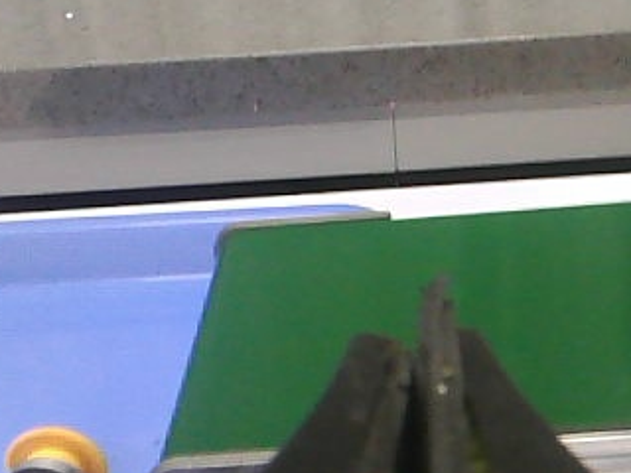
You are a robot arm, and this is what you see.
range to the point at (495, 389)	0.10 metres
further back: the point at (527, 107) or the green conveyor belt located at (608, 306)	the point at (527, 107)
sensor-to-point at (279, 209) distance	0.54 metres
the point at (495, 389) distance from the green conveyor belt located at (608, 306)	0.28 metres
the point at (103, 202) distance from the point at (279, 209)	0.16 metres
distance from the point at (221, 44) to the point at (101, 196)	0.13 metres
